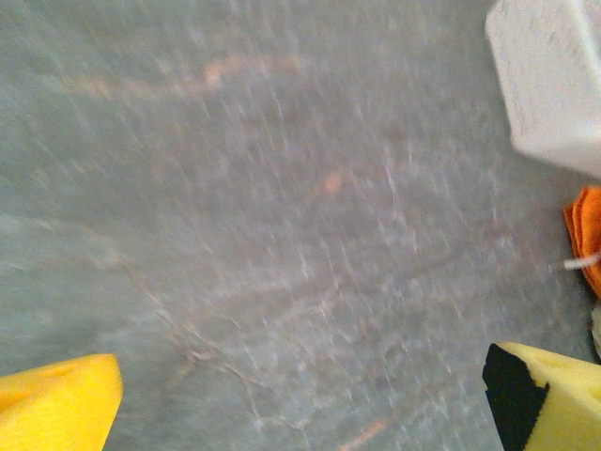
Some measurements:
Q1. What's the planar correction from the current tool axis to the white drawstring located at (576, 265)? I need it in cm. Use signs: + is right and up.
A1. [30.6, -14.4]

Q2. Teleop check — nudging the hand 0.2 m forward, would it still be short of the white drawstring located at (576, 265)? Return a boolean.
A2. true

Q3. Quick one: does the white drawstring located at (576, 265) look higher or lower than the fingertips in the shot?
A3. higher

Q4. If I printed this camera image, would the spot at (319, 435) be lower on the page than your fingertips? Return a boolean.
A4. true

